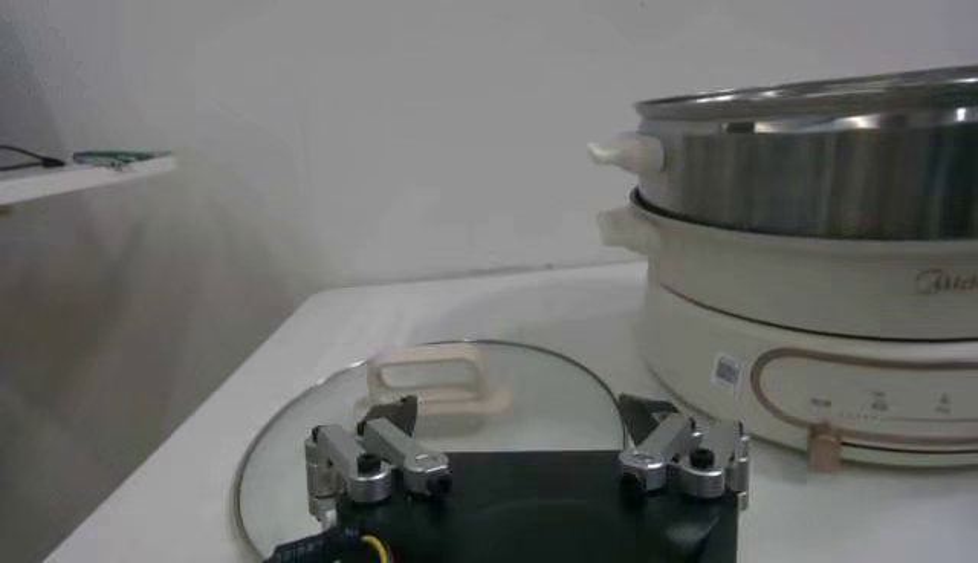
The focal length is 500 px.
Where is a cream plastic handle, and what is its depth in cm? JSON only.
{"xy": [463, 392], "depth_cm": 36.9}
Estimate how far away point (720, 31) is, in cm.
60.2
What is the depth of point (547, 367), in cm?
45.7
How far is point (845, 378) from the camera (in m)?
0.285
